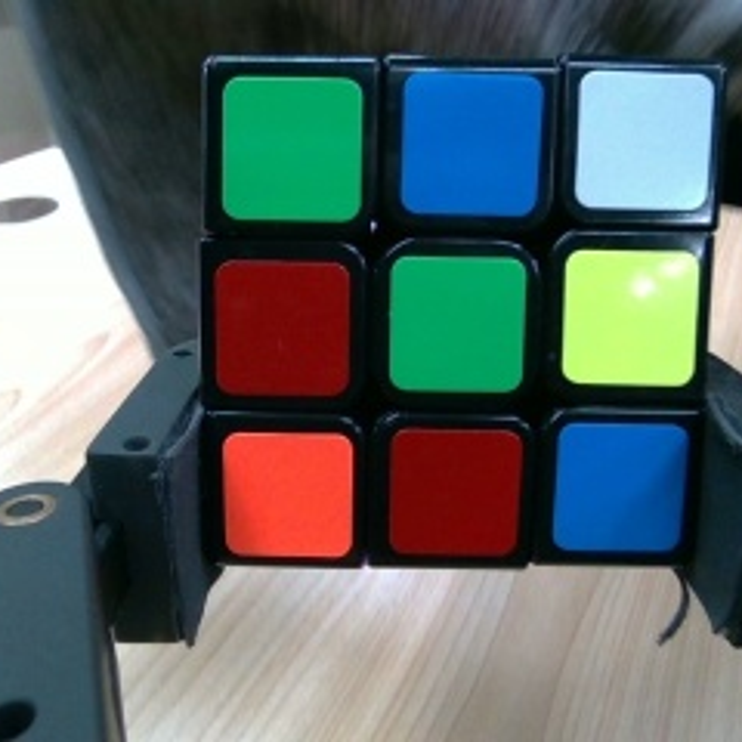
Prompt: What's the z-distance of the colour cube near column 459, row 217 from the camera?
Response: 3.1 in

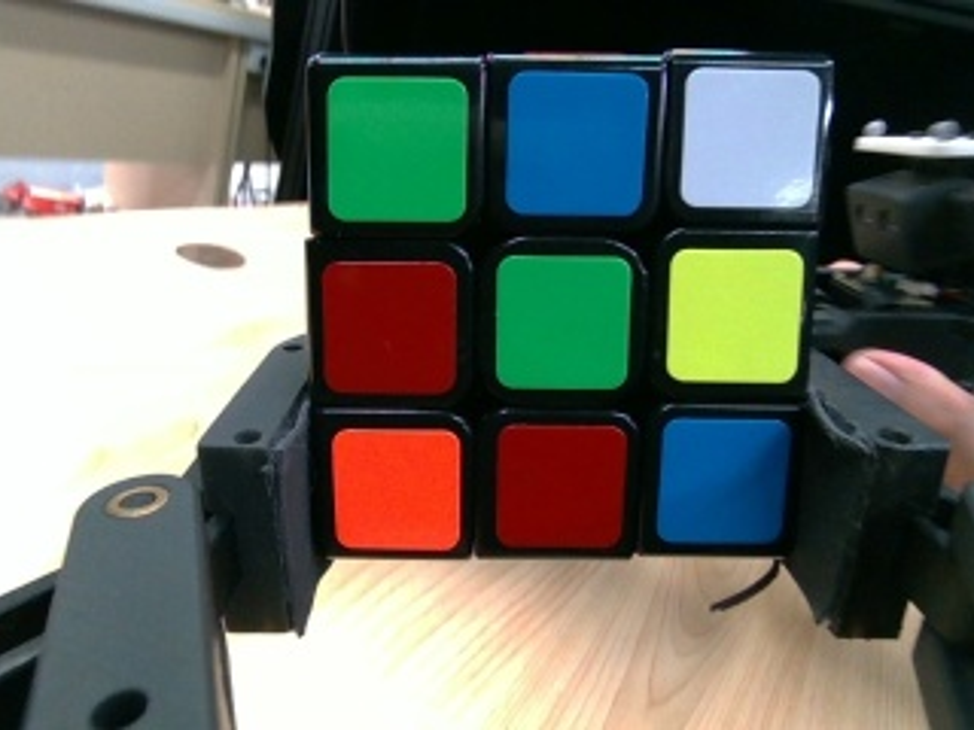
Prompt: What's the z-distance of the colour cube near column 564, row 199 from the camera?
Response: 3.0 in

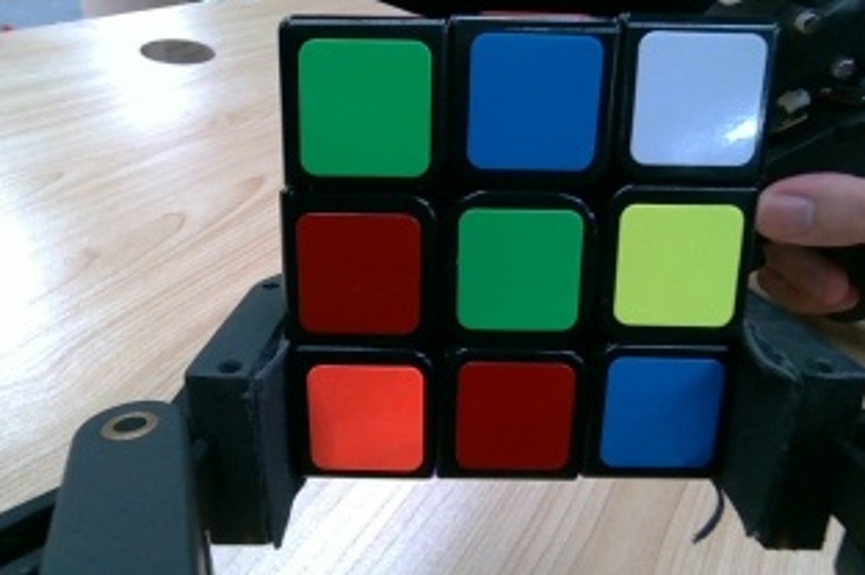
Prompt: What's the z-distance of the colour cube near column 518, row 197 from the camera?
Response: 3.0 in

